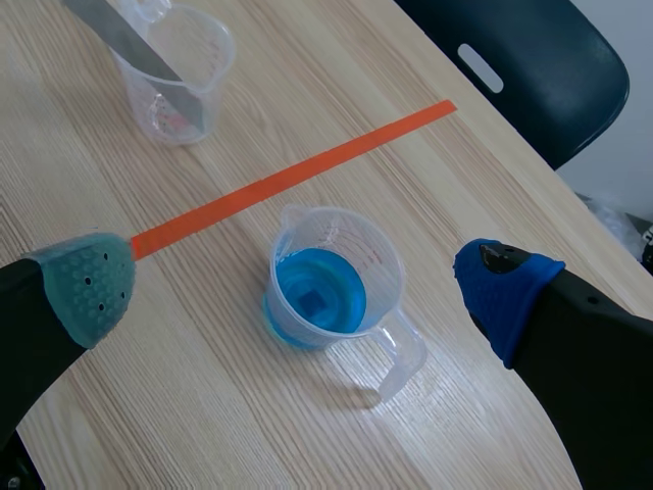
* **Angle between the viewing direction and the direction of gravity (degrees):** 31
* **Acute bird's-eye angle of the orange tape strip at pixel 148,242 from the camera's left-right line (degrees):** 38
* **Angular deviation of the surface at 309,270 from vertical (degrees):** 56
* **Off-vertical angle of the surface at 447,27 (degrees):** 1
